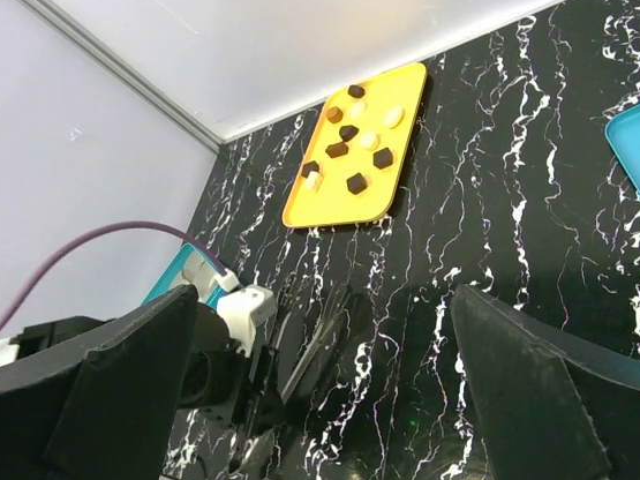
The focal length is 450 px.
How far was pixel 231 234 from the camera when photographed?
88.2 cm

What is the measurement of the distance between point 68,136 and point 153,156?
0.592 ft

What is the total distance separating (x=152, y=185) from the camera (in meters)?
1.023

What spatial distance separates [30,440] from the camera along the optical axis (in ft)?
0.224

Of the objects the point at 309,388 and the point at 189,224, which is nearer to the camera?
the point at 309,388

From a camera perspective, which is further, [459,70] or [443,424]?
[459,70]

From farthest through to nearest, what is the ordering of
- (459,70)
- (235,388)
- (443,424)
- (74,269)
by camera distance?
(74,269) → (459,70) → (235,388) → (443,424)

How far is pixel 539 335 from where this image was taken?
0.316 ft

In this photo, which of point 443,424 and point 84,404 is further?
point 443,424

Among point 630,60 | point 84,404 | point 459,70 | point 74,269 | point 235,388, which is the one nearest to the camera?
point 84,404

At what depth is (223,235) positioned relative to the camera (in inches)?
35.37

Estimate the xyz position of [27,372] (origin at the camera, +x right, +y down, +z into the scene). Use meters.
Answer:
(-0.052, 0.023, 0.081)

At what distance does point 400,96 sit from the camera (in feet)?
2.452

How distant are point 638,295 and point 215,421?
1.449 feet

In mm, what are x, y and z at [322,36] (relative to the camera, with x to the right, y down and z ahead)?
(4, -366, 807)

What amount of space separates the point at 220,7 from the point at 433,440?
0.766m

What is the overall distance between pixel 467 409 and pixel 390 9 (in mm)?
618

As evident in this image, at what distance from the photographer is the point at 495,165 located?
0.563 metres

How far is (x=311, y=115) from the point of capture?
910 millimetres

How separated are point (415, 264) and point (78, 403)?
0.512 m

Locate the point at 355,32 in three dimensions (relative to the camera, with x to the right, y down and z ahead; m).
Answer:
(0.063, -0.363, 0.786)

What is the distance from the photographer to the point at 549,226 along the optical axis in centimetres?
47.7

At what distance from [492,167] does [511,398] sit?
510 millimetres
